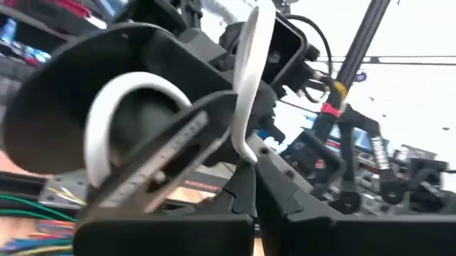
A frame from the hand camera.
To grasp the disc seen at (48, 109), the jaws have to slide left.
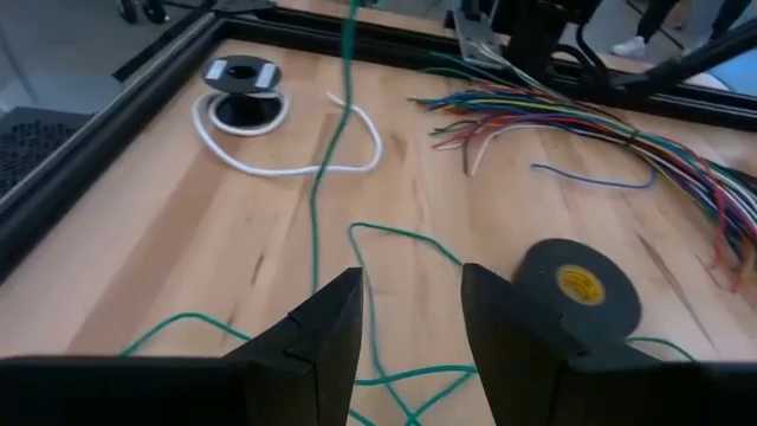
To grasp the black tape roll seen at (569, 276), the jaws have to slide right.
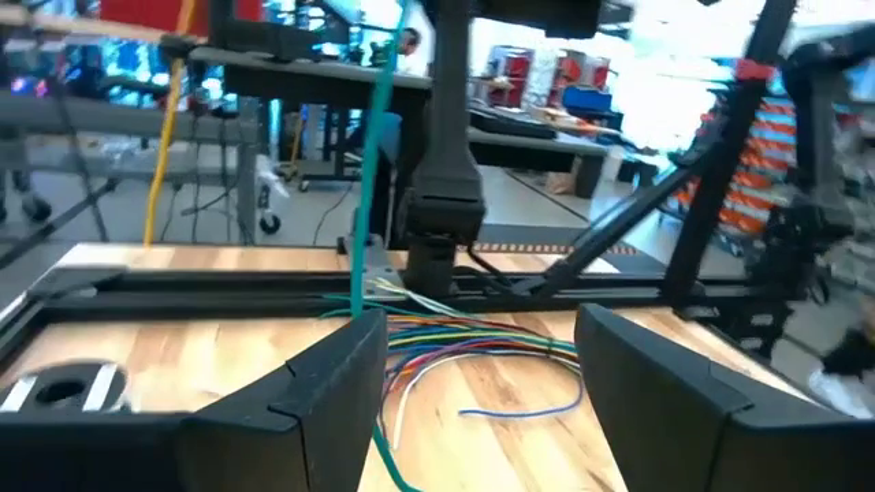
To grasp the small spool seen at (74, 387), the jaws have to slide left.
